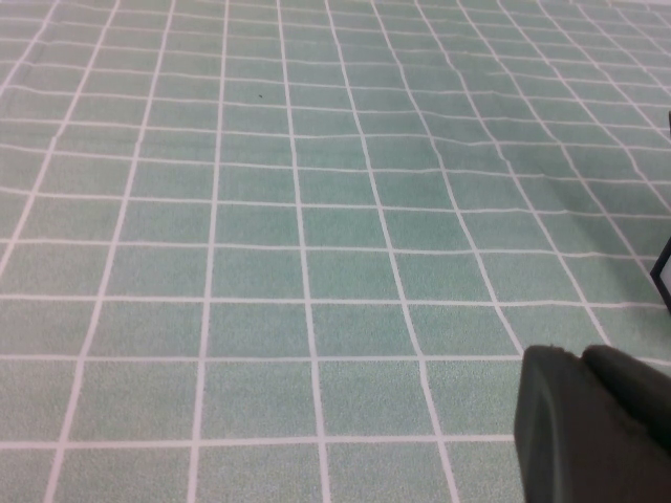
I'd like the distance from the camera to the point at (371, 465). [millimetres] Approximately 241 millimetres
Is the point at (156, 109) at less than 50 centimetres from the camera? Yes
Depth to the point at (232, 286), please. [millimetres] Approximately 308 millimetres
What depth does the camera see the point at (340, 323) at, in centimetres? Approximately 29.6 centimetres
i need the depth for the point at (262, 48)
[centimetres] Approximately 52.2 centimetres
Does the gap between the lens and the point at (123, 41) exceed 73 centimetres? No
